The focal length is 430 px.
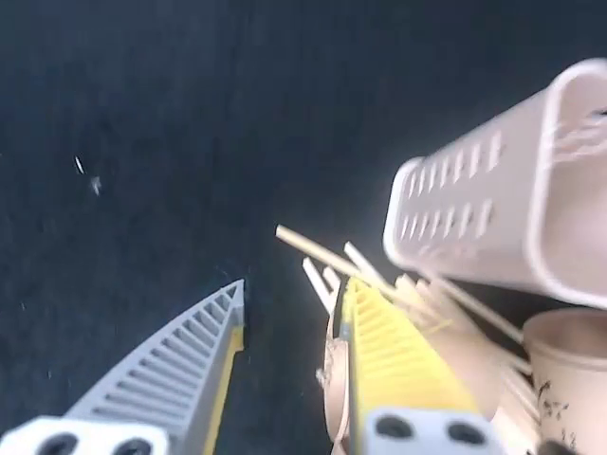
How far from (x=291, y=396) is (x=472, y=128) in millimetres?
221

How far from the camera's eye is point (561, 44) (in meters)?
0.29

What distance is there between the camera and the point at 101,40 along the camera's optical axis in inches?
11.12

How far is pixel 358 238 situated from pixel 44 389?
0.23 meters

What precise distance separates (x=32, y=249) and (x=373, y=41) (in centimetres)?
26.5

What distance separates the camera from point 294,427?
295mm

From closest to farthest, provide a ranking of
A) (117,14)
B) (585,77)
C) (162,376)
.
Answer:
(162,376) → (585,77) → (117,14)

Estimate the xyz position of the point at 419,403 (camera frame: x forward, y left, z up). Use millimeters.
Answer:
(84, -23, -34)

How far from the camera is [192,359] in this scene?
96 millimetres

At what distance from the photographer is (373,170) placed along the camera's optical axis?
0.954ft

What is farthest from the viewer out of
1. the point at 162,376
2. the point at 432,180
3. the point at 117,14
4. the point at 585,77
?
the point at 117,14

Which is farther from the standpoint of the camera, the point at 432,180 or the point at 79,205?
the point at 79,205

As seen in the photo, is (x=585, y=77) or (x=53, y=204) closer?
(x=585, y=77)

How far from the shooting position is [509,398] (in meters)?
0.29

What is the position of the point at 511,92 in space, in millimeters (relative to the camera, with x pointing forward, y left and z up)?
(293, -143, 92)

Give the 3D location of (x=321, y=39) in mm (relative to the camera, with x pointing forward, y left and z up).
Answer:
(288, -13, 126)

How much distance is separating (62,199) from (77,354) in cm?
10.4

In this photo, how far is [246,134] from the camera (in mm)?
286

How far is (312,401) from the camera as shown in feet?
0.97

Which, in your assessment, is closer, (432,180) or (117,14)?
(432,180)

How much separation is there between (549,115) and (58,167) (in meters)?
0.28

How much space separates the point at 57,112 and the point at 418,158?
0.24 metres

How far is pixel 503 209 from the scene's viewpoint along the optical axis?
0.17 m
